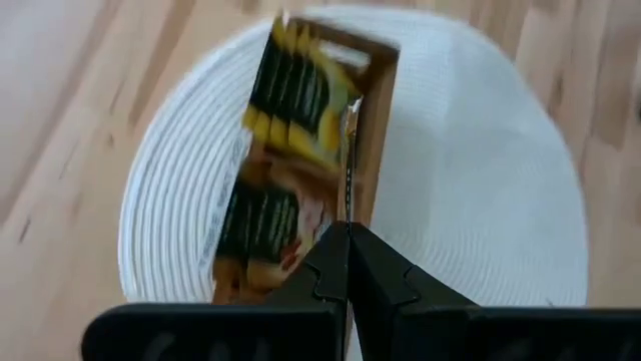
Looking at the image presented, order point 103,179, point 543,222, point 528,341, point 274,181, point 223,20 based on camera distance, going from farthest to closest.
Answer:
point 543,222 → point 223,20 → point 103,179 → point 274,181 → point 528,341

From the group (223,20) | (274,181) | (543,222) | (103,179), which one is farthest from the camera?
(543,222)

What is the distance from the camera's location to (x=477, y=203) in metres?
0.27

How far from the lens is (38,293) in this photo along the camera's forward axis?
0.20 meters

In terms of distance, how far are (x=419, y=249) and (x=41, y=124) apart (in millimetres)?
274

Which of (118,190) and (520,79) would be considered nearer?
(118,190)

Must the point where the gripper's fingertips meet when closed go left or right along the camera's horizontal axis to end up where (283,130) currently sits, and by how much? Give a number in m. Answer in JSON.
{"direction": "left", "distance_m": 0.030}

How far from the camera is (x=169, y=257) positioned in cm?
21.2

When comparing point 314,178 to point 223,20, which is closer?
point 314,178

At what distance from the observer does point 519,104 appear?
0.934 ft

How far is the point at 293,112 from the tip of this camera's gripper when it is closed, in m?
0.09

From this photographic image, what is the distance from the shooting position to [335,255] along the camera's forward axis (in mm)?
80

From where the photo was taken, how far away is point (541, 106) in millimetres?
289

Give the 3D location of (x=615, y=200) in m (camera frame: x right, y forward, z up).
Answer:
(0.268, 0.294, -0.016)

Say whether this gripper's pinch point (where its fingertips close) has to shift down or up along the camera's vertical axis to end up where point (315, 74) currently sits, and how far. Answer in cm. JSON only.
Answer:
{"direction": "up", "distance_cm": 7.9}

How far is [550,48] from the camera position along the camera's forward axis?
300mm

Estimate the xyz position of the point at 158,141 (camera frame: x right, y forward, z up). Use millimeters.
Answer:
(-111, 219, 28)

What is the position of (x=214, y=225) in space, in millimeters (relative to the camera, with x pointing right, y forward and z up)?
(-73, 219, -28)

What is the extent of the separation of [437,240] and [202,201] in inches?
6.98

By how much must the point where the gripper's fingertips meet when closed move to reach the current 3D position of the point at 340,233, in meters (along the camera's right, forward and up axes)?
(-0.005, -0.013, 0.004)

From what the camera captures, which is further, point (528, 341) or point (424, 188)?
point (424, 188)

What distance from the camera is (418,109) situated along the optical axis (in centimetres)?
26.4

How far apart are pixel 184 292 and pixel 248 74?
0.514 feet

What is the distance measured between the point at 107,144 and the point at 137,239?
66mm

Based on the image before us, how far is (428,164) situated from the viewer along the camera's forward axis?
0.26m

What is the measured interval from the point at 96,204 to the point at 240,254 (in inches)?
4.70

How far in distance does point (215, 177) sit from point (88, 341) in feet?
0.64
